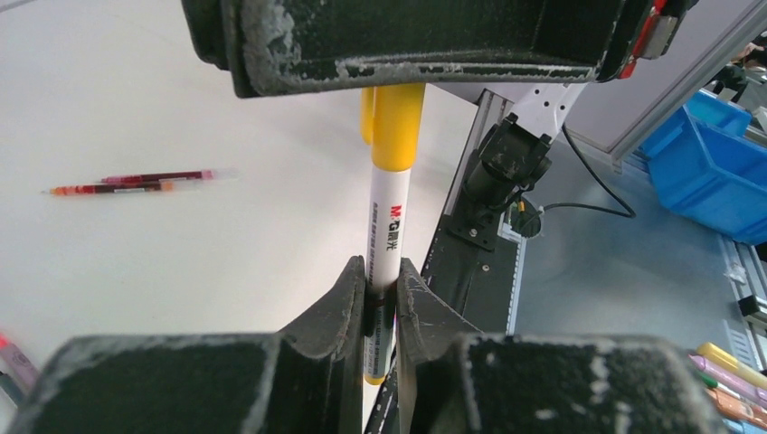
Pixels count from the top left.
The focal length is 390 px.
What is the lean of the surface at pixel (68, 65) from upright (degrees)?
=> 90°
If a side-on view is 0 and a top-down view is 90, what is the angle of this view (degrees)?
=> 49°
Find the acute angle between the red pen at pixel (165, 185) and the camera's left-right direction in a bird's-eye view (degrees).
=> 19°
